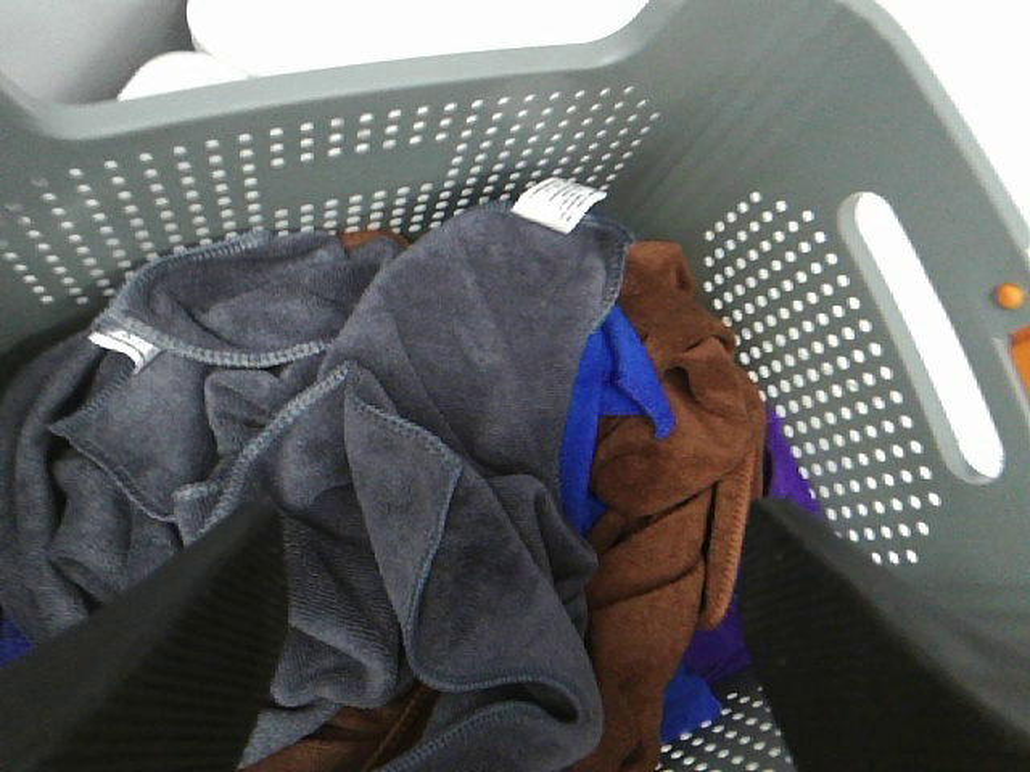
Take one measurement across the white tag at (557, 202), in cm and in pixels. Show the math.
Physical size: about 2.2 cm
Endpoints: (548, 227), (567, 181)
Size in pixels = sqrt((567 - 548)^2 + (227 - 181)^2) = 50 px
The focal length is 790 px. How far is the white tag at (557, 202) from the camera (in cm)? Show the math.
Depth = focal length * physical size / size in pixels = 790 * 2.2 / 50 = 34.8 cm
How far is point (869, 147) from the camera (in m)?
0.298
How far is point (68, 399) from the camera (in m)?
0.309
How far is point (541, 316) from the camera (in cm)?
33.5
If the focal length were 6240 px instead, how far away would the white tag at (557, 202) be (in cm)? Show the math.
Depth = focal length * physical size / size in pixels = 6240 * 2.2 / 50 = 274.6 cm
